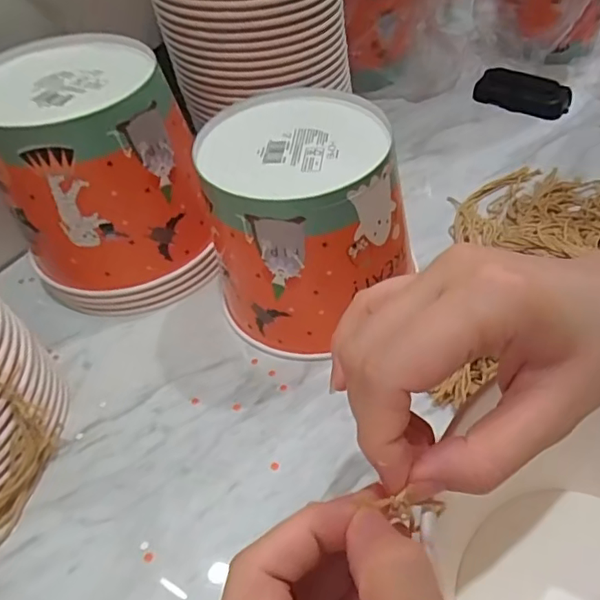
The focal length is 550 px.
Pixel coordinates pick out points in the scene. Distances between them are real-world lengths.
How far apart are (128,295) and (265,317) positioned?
0.126 metres

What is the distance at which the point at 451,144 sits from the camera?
57.6 centimetres

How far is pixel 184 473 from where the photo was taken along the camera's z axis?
374 millimetres

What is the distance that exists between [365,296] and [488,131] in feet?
1.427

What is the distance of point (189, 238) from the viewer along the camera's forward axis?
46.3cm

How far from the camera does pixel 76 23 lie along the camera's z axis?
0.516 m

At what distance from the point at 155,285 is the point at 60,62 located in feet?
0.572

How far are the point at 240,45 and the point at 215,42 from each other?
21mm

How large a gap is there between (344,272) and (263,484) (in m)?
0.147

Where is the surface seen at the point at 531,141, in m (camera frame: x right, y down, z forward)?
(0.248, -0.170, 0.558)

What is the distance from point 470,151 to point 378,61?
0.543 feet

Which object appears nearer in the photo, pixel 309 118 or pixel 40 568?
pixel 40 568

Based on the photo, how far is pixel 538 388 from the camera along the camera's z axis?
6.93 inches

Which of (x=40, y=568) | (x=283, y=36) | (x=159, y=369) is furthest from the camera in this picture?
(x=283, y=36)

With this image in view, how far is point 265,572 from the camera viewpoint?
16.2 cm

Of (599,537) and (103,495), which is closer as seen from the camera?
(599,537)

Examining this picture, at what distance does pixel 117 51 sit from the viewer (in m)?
0.446

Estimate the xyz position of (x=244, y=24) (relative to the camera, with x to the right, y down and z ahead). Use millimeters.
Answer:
(-40, -223, 470)

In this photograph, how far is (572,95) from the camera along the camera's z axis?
1.929 feet

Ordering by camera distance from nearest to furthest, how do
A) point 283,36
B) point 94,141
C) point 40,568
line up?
point 40,568 → point 94,141 → point 283,36

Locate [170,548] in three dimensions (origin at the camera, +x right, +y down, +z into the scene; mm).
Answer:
(-74, 148, 343)

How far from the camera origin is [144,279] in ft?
1.512

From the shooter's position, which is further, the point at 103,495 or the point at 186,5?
the point at 186,5
